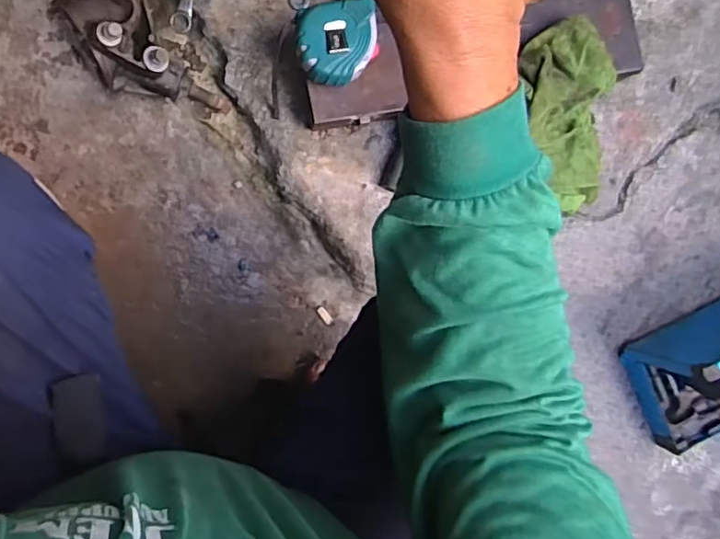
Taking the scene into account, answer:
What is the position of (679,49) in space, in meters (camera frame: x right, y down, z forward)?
(0.451, -0.315, 0.795)

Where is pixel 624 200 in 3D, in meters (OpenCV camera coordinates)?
(0.378, -0.103, 0.824)

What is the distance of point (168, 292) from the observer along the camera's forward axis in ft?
2.355

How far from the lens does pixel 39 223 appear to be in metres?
0.401

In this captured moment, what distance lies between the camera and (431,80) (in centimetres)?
24.6

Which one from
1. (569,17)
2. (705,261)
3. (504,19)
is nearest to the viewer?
(504,19)

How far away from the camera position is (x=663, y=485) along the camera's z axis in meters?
0.876

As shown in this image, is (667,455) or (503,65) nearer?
(503,65)

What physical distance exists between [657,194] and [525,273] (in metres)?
0.650

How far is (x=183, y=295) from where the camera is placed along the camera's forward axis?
0.723m

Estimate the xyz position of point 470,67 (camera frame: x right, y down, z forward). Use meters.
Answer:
(0.048, -0.089, 0.243)

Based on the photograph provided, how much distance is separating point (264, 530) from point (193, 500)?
0.161 feet

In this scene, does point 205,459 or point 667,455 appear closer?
point 205,459

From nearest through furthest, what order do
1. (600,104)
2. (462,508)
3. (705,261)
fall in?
(462,508), (600,104), (705,261)

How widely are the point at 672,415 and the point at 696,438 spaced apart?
0.158 ft

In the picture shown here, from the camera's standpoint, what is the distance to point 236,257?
732 mm

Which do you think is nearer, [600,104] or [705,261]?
[600,104]

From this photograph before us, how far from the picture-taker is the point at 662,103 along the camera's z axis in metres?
0.791

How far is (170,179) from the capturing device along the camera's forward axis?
0.709 meters

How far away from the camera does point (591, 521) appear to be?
295mm

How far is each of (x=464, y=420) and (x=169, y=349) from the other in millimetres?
491

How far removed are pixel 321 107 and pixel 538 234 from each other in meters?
0.405

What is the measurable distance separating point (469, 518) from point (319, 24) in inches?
19.32
